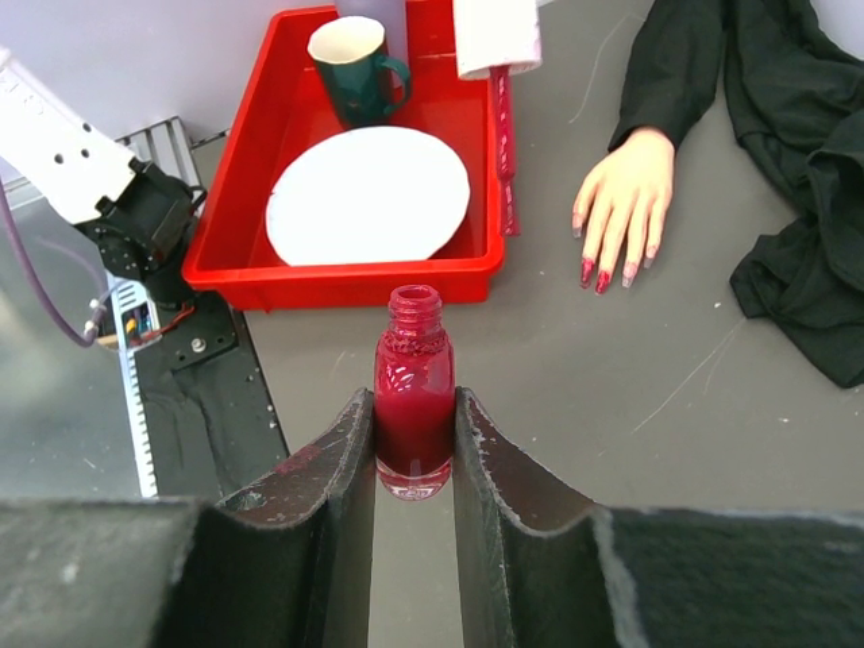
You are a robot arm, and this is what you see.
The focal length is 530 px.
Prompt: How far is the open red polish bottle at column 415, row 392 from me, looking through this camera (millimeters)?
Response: 119 millimeters

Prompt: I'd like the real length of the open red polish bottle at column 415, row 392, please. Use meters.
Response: 0.05 meters

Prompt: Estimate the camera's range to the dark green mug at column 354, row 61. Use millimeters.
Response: 556 millimeters

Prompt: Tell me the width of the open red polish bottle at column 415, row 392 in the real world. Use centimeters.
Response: 2 centimeters

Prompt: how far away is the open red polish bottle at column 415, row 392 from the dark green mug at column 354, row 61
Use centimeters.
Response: 53 centimeters

